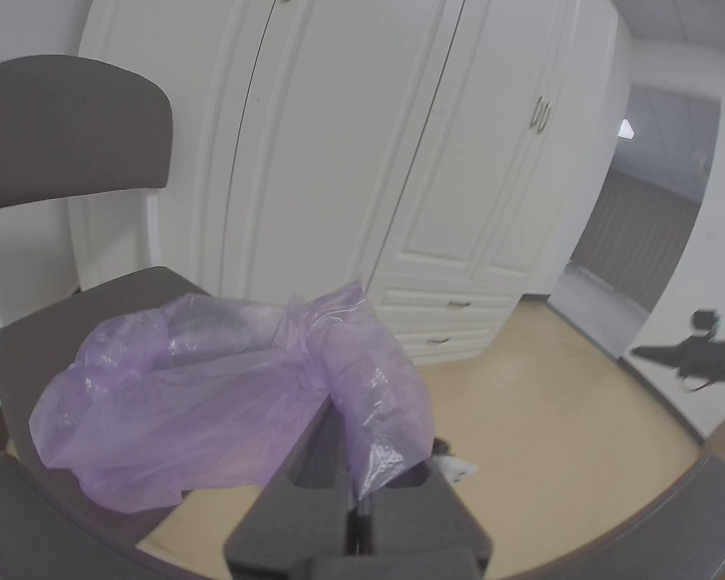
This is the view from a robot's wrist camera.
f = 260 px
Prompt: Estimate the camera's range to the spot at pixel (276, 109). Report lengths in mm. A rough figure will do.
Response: 416

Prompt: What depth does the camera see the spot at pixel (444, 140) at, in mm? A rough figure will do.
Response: 563

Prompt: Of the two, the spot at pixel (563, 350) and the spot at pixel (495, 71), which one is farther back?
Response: spot at pixel (563, 350)

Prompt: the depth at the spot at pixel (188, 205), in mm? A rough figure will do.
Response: 462

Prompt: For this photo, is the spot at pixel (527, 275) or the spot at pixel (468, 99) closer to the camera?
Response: spot at pixel (468, 99)

